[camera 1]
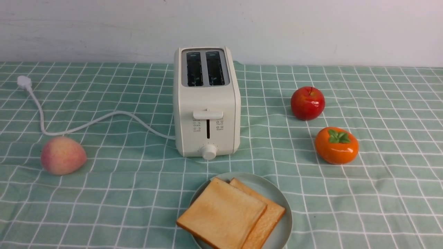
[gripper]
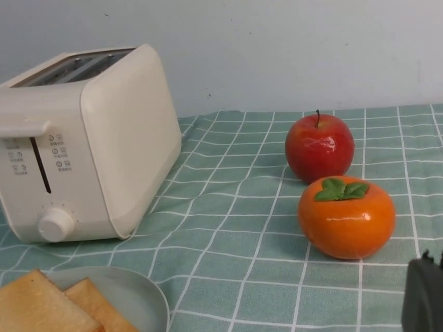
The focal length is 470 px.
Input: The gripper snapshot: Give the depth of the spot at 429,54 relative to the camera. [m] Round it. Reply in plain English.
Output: The spot at 429,54 lies at roughly 0.70 metres from the camera.
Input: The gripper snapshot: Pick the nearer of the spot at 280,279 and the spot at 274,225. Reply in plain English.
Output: Between the spot at 280,279 and the spot at 274,225, the one more in the foreground is the spot at 280,279.
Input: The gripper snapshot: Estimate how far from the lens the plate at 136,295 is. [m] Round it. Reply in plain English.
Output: The plate at 136,295 sits 0.42 metres from the camera.
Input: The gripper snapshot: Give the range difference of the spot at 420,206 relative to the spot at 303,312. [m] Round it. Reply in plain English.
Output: How much farther the spot at 420,206 is than the spot at 303,312 from the camera: 0.10 metres.
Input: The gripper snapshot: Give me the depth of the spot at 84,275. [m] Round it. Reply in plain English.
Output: The distance between the lens and the spot at 84,275 is 0.45 metres.
